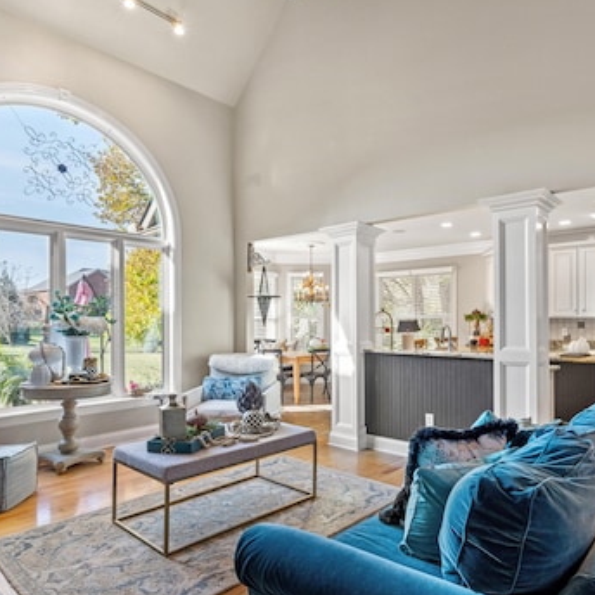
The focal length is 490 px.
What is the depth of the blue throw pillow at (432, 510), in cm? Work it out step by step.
Endpoints: (451, 463), (410, 556)
Real size: about 32.7 cm
Apparent size = sqrt((451 - 410)^2 + (556 - 463)^2) = 102 px
Distance from the camera = focal length * real size / apparent size = 490 * 32.7 / 102 = 157.1 cm
